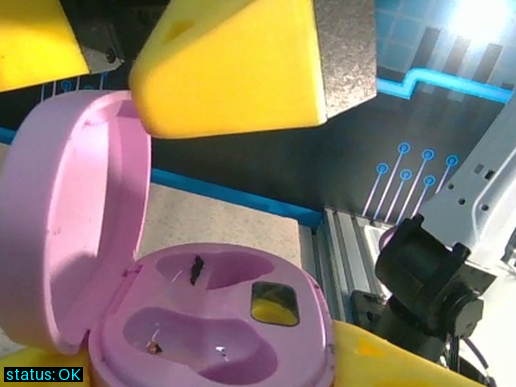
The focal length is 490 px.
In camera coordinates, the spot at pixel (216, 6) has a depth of 87 millimetres.
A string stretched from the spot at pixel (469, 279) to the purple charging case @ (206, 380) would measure 392 millimetres.
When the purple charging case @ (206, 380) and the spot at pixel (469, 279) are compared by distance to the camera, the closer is the purple charging case @ (206, 380).
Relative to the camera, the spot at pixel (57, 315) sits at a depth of 77 millimetres.
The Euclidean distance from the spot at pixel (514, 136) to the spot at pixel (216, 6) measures 377 millimetres.
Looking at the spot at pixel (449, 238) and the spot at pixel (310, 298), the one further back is the spot at pixel (449, 238).
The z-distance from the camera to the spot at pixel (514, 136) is 401 millimetres.
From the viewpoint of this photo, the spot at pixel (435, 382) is 77 millimetres away.
